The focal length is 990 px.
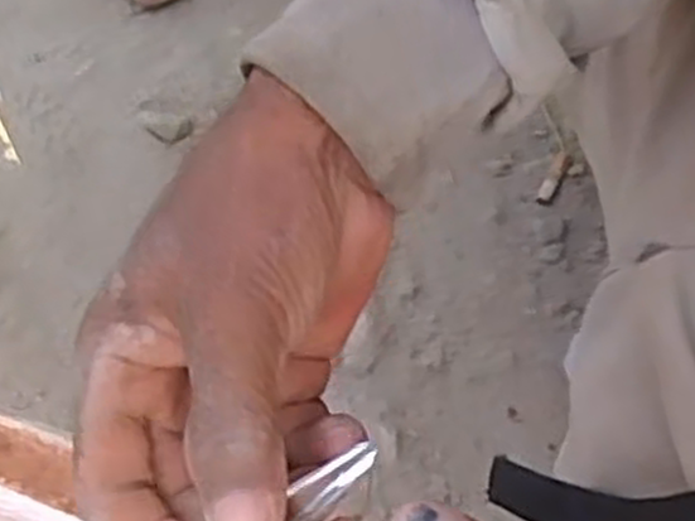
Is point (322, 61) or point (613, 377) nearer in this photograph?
point (322, 61)

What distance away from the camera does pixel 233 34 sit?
0.730 m

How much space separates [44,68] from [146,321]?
0.493m

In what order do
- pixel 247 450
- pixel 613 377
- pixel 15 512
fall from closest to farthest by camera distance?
pixel 247 450 < pixel 15 512 < pixel 613 377

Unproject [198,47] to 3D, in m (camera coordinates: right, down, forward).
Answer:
(-0.108, -0.153, 0.726)

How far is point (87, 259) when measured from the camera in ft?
2.187

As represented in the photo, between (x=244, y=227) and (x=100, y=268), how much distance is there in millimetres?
427

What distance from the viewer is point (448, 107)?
0.973ft

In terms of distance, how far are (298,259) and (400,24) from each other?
0.252 feet

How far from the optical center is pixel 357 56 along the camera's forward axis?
0.282 meters

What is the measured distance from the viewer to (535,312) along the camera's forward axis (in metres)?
0.684

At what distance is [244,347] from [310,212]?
0.041 metres

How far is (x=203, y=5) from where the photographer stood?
0.742m

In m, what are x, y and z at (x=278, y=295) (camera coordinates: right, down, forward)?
(-0.018, 0.009, 0.260)

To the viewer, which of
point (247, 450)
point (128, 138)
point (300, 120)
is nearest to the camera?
point (247, 450)

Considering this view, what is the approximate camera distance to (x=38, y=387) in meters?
0.629

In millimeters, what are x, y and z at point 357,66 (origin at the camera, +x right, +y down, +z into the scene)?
(3, -54, 282)

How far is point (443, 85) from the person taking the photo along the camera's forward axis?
297 mm

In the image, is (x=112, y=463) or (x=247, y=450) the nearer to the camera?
(x=247, y=450)

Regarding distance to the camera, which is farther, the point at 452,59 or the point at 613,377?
the point at 613,377

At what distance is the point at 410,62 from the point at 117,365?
0.120 metres

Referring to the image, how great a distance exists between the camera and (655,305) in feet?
1.305

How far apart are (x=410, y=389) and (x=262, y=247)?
0.405 m
